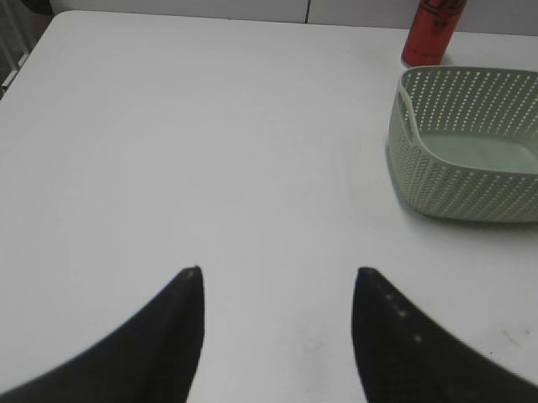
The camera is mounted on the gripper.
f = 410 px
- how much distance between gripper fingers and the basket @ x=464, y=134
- Estimated at 43.3 centimeters.
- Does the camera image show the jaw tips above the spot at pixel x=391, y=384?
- Yes.
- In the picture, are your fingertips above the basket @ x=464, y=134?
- No.
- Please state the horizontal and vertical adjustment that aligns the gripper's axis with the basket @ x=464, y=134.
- Move the gripper 21.9 centimeters to the right and 3.6 centimeters down.
